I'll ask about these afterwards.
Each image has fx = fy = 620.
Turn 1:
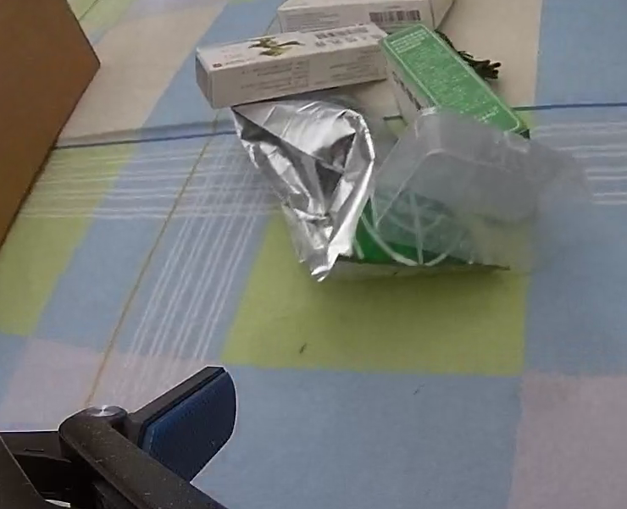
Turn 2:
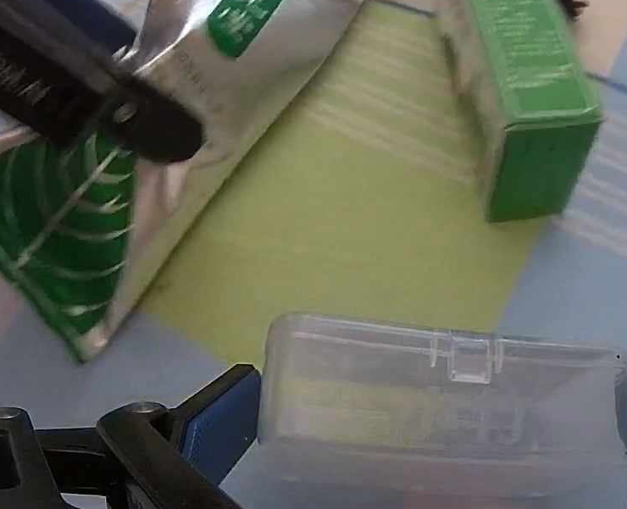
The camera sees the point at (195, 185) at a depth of twenty-one centimetres.
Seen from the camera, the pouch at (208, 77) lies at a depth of twenty centimetres.
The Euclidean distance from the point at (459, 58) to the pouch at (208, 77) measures nine centimetres.
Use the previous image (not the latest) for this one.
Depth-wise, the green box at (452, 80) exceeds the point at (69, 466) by twenty-two centimetres.
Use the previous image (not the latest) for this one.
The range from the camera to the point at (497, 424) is twenty-five centimetres.
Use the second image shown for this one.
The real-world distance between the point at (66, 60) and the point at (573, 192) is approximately sixteen centimetres.
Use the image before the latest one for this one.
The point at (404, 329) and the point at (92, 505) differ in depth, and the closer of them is the point at (92, 505).
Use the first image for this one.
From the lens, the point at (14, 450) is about eight centimetres away.
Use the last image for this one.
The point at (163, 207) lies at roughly twenty centimetres from the camera.
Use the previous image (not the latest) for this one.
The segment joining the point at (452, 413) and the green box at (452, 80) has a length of sixteen centimetres.
